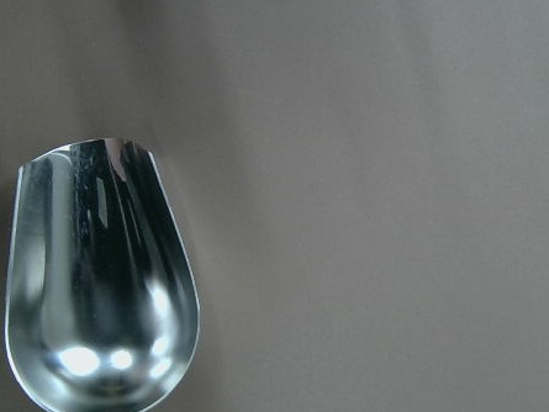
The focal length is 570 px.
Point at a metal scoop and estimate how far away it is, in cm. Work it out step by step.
Position in the image: (104, 300)
Edge pixels: (6, 324), (198, 324)
Apparent size = 198 - 6 = 192 px
Physical size ≈ 9.7 cm
Depth = focal length * physical size / apparent size = 570 * 9.7 / 192 = 28.8 cm
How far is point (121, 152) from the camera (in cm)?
31.9
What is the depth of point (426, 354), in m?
0.345
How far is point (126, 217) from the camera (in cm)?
31.4
